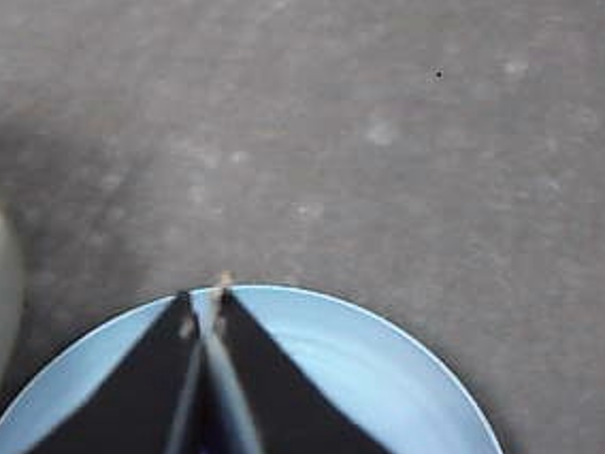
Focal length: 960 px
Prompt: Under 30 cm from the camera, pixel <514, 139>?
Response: no

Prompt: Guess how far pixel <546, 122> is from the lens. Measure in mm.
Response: around 506 mm

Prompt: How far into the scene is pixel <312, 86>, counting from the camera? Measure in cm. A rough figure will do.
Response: around 55 cm

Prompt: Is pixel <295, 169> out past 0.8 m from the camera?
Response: no

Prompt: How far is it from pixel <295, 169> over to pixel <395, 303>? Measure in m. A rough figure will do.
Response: around 0.10 m

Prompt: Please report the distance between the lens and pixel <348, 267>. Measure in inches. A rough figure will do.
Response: around 18 in

